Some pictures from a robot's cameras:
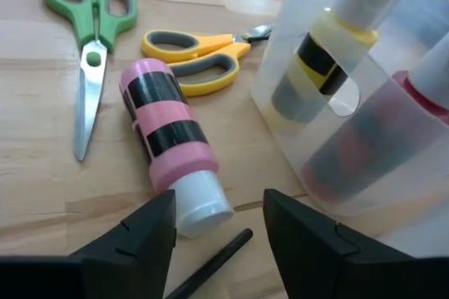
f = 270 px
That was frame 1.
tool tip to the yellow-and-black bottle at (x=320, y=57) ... 10 centimeters.
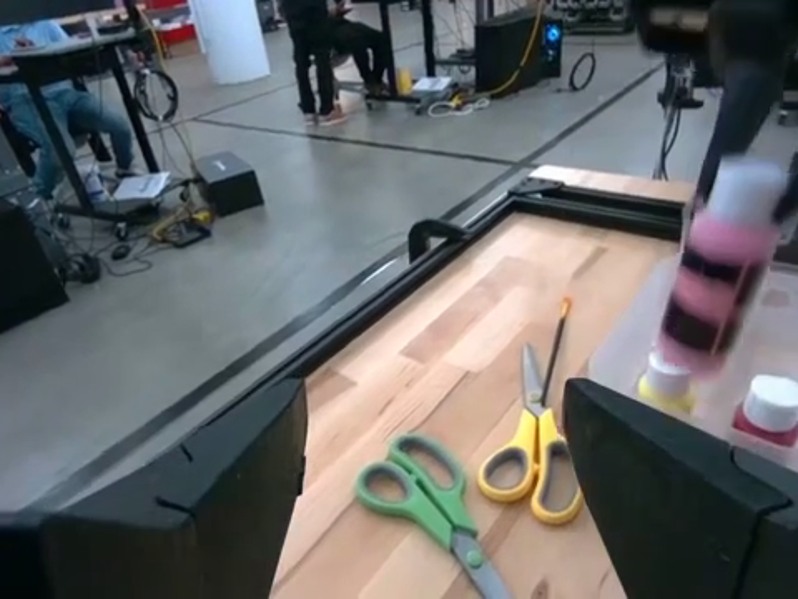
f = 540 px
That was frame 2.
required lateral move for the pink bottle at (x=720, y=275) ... Right.
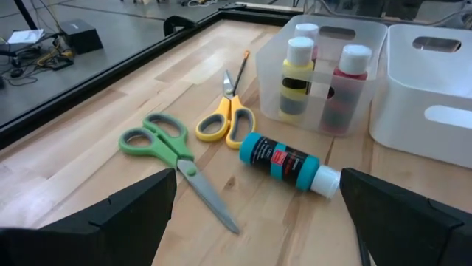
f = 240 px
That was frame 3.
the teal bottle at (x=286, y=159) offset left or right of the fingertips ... 4 centimeters to the right.
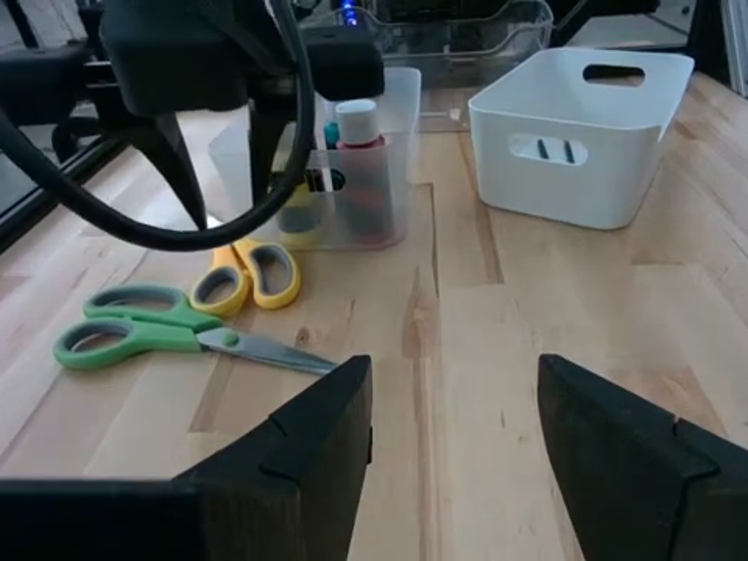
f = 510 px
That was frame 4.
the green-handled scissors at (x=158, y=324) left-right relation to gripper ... Left.
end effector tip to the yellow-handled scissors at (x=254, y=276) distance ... 27 centimeters.
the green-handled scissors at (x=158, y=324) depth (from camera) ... 31 centimeters.
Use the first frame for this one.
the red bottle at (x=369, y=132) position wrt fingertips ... 7 centimeters to the right / 2 centimeters up / 2 centimeters forward.
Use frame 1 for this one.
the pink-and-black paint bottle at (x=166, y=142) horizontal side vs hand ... Left.
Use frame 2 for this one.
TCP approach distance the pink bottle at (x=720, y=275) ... 13 centimeters.
